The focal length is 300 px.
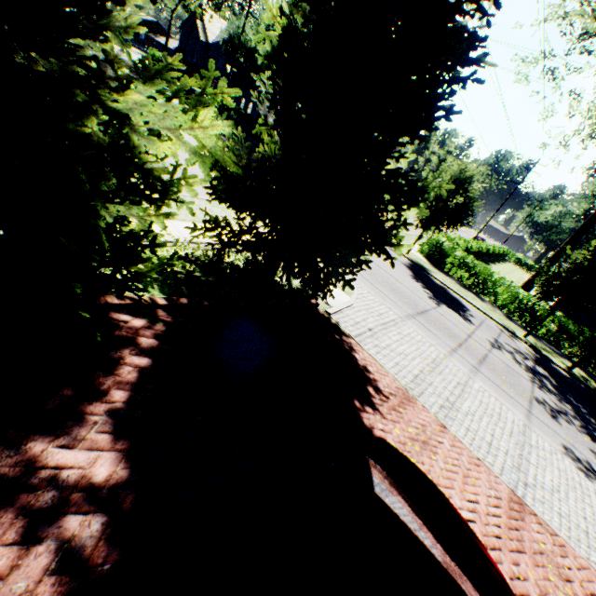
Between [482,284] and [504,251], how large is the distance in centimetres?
4351

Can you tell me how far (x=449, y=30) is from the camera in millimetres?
4859

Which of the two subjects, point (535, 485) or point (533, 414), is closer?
point (535, 485)

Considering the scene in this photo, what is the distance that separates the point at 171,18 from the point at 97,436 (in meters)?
57.4

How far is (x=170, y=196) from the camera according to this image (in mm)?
4117

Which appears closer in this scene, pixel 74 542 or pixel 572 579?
pixel 74 542

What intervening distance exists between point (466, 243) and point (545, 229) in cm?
6613

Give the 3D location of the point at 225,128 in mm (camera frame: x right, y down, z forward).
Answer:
(-721, -1699, 2979)

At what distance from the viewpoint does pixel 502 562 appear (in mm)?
4230

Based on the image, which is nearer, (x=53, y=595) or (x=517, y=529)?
(x=53, y=595)

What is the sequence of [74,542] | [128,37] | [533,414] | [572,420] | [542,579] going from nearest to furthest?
[74,542] < [128,37] < [542,579] < [533,414] < [572,420]

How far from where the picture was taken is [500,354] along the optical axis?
492 inches

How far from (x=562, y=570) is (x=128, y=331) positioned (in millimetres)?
7666

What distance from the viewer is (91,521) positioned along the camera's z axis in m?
2.18

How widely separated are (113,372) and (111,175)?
2.23m

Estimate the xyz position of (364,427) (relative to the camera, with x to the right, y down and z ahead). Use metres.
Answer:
(1.12, 2.19, 5.02)

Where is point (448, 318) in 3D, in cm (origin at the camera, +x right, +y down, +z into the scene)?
(666, 89, 1320)

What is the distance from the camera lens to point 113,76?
3004 millimetres

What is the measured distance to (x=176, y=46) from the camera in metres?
56.3

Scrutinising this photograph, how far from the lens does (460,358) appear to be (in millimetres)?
10227

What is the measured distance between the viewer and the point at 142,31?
11.2 ft

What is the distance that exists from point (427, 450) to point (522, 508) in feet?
7.42

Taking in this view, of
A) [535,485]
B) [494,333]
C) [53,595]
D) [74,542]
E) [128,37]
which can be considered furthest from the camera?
[494,333]
